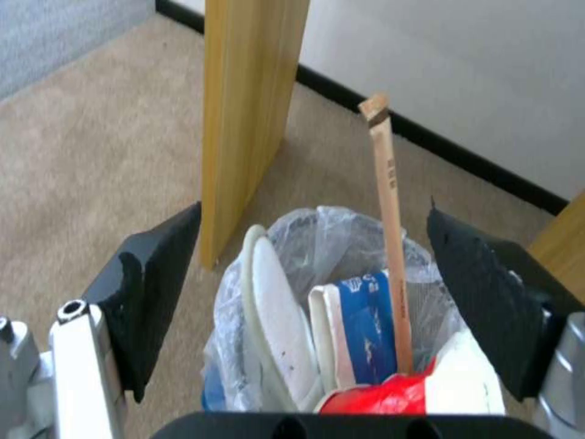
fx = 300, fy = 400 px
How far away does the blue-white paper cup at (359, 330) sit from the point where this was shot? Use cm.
The depth of the blue-white paper cup at (359, 330) is 26.3cm.
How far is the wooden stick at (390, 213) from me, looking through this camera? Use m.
From where the picture was taken, the wooden stick at (390, 213) is about 0.227m away.
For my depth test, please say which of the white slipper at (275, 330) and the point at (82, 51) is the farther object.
Out of the white slipper at (275, 330) and the point at (82, 51), the one further from the camera is the point at (82, 51).
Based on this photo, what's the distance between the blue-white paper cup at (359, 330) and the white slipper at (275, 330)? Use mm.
The blue-white paper cup at (359, 330) and the white slipper at (275, 330) sit about 88mm from each other.
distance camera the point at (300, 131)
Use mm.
The point at (300, 131) has a depth from the camera of 851mm.
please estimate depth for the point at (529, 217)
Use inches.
In this image, the depth of the point at (529, 217) is roughly 33.8in.
